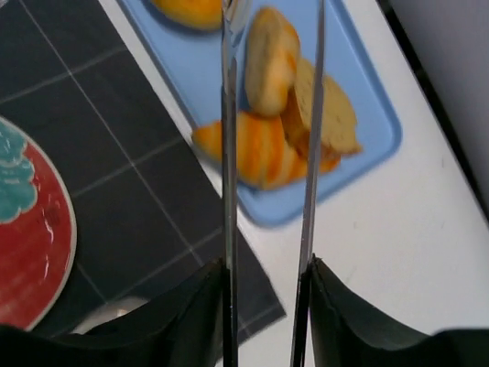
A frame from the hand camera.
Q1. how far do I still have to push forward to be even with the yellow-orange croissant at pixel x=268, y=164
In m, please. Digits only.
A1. 0.169

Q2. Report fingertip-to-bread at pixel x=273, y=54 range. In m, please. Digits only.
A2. 0.231

